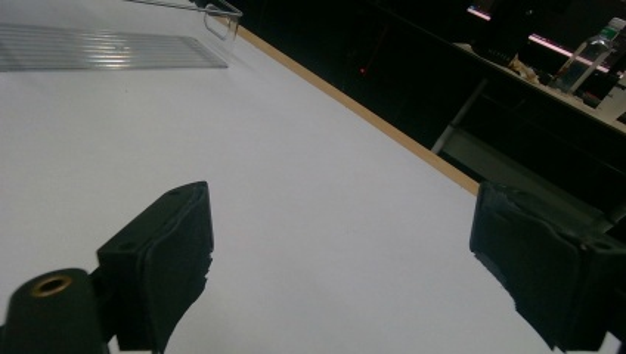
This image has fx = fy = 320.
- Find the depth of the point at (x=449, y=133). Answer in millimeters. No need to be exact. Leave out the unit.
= 1625
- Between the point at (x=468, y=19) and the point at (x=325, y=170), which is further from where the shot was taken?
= point at (x=468, y=19)
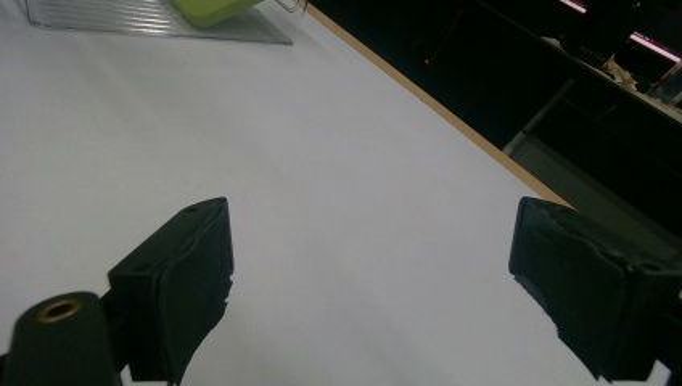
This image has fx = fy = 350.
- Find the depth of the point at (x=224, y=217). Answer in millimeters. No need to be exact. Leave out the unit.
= 90
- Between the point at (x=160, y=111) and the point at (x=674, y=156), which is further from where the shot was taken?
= point at (x=674, y=156)
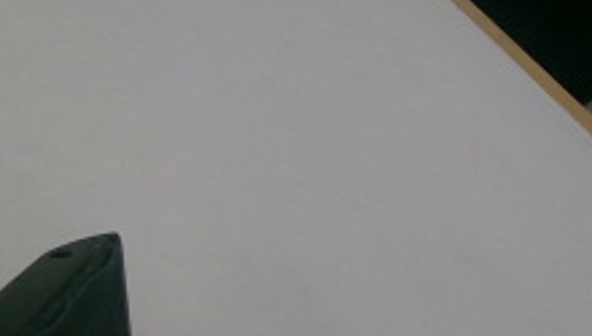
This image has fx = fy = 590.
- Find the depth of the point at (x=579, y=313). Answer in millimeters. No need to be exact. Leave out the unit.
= 254
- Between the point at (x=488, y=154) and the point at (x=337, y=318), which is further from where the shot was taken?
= point at (x=488, y=154)
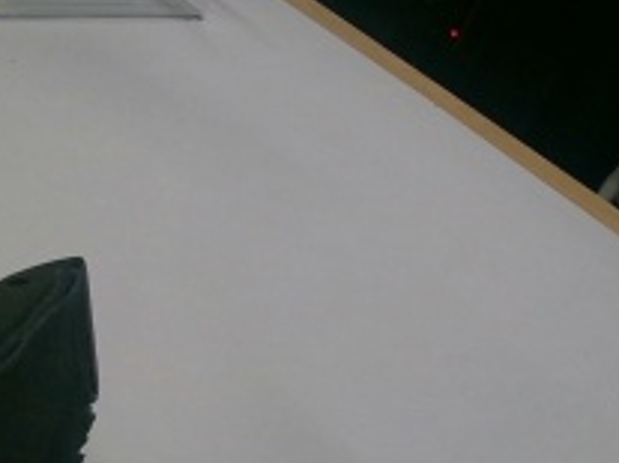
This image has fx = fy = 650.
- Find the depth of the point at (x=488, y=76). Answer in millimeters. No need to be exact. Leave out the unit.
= 1890
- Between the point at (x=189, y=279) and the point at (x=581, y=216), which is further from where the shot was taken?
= point at (x=581, y=216)
